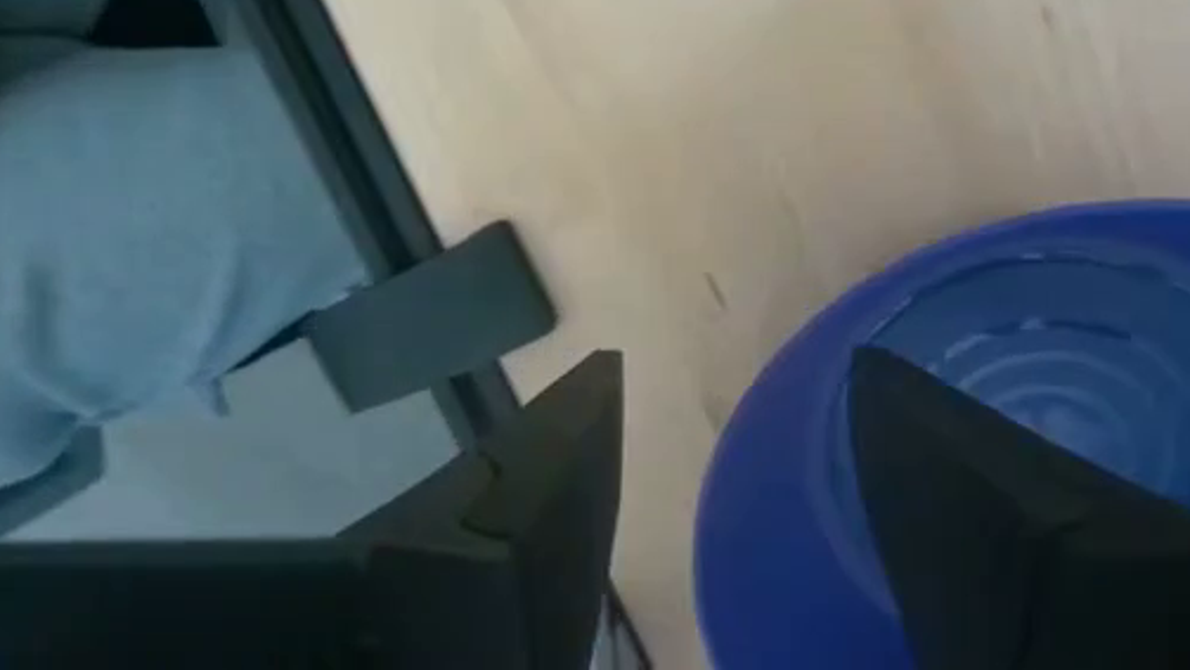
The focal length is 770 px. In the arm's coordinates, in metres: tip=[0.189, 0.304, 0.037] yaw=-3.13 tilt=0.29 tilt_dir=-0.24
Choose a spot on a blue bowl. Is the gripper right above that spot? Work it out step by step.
Blue bowl: pixel (1184, 330)
Going straight down, the gripper lands at: (791, 277)
Error right in the picture ≈ 0.069 m
Error up in the picture ≈ -0.001 m
Picture right, in the arm's axes = (cos(yaw), sin(yaw)) = (cos(-3.13), sin(-3.13)) = (-1.000, -0.012)
Picture up, in the arm's axes = (-sin(yaw), cos(yaw)) = (0.012, -1.000)
Move = error right * picture right + error up * picture up = 0.069 * (-1.000, -0.012) + (-0.001) * (0.012, -1.000) = (-0.069, 0.000) m
Target = tip + move = (0.189, 0.304) + (-0.069, 0.000) = (0.120, 0.304) m
Distance to move = sqrt((-0.069)^2 + 0.000^2) = 0.069 m
Lined up (within 0.02 m)? 0.069 >= 0.02, so no
